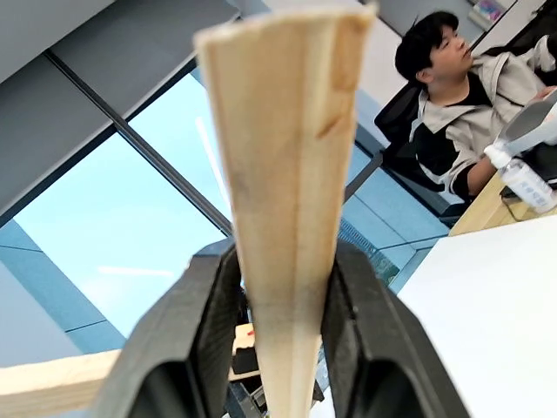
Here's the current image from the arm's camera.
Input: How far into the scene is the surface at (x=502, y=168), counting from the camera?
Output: About 0.46 m
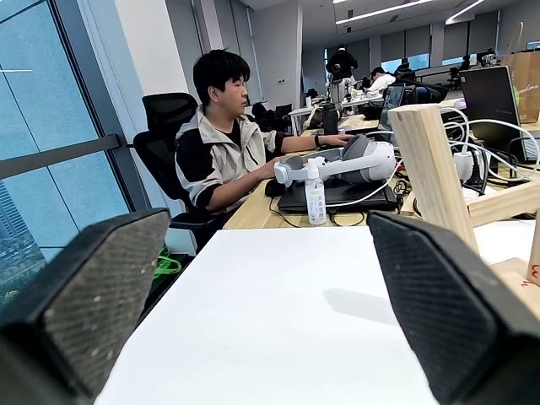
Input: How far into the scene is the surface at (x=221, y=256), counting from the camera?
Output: About 0.49 m
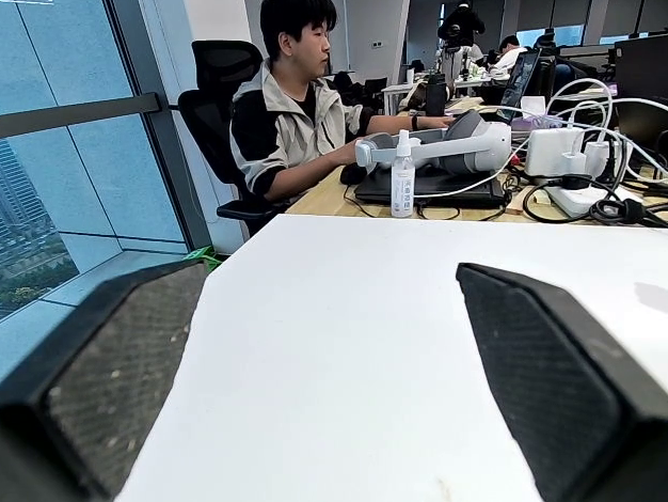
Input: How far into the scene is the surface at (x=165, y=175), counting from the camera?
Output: About 1.76 m
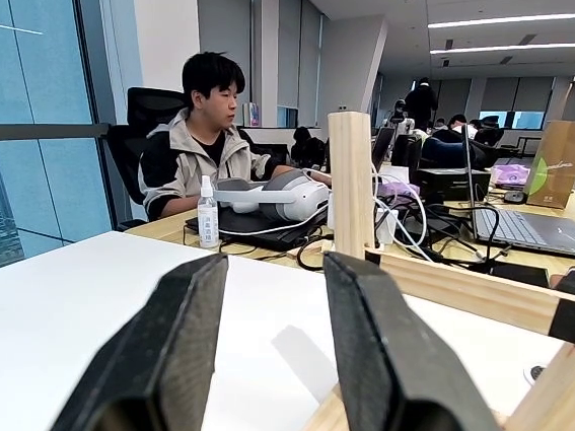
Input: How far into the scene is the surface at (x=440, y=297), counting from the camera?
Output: About 0.20 m
